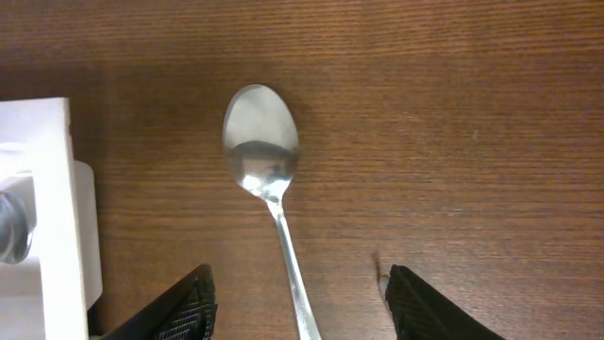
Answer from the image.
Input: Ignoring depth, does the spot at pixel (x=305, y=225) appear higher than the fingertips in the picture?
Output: Yes.
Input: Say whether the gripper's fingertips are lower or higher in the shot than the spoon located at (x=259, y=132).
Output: In the shot, the gripper's fingertips appear lower than the spoon located at (x=259, y=132).
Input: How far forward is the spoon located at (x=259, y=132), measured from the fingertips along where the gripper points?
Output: Roughly 0.089 meters ahead of the tips.
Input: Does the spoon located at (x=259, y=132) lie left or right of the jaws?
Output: Looks like left.
